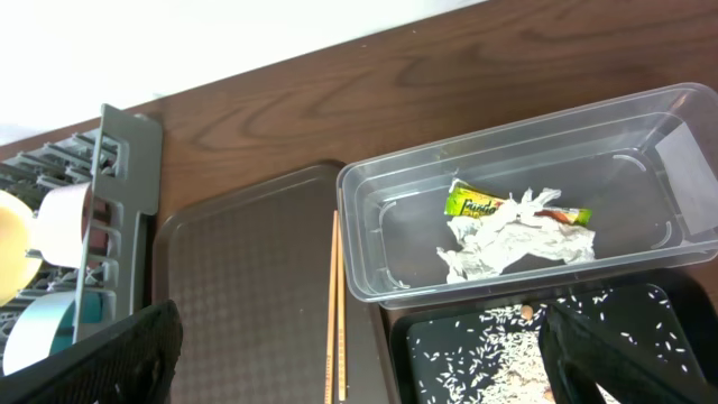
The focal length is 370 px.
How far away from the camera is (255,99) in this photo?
557mm

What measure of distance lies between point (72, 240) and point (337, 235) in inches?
12.48

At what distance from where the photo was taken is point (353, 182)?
1.192 feet

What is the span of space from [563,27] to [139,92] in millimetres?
640

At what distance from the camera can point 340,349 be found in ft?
1.310

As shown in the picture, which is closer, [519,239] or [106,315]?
[519,239]

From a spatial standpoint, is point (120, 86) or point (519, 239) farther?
point (120, 86)

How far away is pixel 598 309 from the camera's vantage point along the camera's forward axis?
34.4 cm

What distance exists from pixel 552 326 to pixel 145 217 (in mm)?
561

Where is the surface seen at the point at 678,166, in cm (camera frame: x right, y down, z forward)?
(29.8, -3.1, 33.3)

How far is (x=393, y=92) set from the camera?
19.22 inches

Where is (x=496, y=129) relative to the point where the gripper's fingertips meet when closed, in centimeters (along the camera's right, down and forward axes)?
(14.0, -10.5, 26.6)

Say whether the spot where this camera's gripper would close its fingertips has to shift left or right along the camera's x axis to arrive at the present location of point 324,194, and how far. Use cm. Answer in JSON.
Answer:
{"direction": "left", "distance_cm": 3.9}

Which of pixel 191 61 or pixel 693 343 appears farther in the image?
pixel 191 61

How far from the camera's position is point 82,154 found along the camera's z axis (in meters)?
0.546

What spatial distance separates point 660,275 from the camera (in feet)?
1.095

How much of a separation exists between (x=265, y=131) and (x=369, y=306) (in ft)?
0.959

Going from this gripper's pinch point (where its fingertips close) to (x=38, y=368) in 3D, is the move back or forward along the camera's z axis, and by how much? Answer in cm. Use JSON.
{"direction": "back", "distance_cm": 3.0}

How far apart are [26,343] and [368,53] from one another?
530 millimetres

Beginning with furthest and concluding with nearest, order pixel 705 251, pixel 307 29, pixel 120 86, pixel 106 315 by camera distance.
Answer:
pixel 120 86
pixel 307 29
pixel 106 315
pixel 705 251

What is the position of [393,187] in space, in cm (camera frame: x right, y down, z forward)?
(4.3, -1.4, 42.0)

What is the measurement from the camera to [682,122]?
313 millimetres

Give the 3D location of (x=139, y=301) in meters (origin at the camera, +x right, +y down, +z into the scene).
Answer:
(-0.288, 0.134, 0.481)

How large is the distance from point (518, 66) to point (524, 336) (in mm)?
314

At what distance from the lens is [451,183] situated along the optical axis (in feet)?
1.378

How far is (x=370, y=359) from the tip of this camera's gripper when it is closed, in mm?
323

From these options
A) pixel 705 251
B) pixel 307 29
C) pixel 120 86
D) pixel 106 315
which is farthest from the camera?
pixel 120 86
